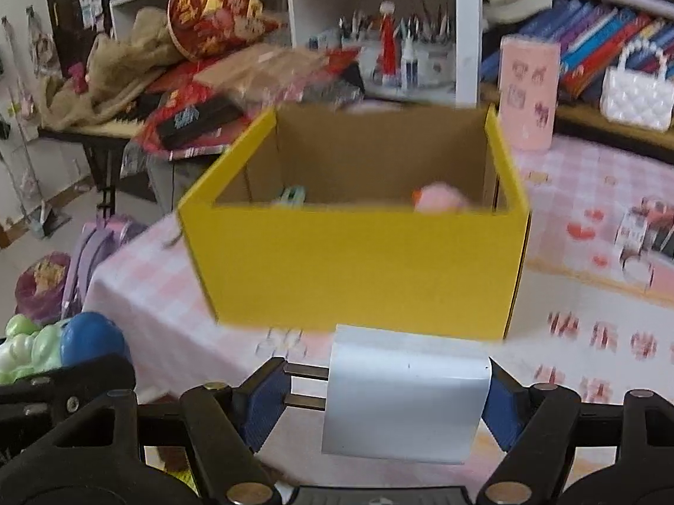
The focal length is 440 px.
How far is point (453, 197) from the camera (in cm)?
41.4
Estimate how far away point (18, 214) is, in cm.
189.3
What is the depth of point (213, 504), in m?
0.05
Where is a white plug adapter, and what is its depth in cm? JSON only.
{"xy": [403, 398], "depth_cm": 11.7}
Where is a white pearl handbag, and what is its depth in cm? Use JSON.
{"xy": [637, 91], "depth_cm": 58.4}
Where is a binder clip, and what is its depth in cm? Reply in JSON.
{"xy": [668, 238], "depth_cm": 41.0}
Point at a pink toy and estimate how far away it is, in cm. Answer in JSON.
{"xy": [438, 198], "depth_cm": 41.9}
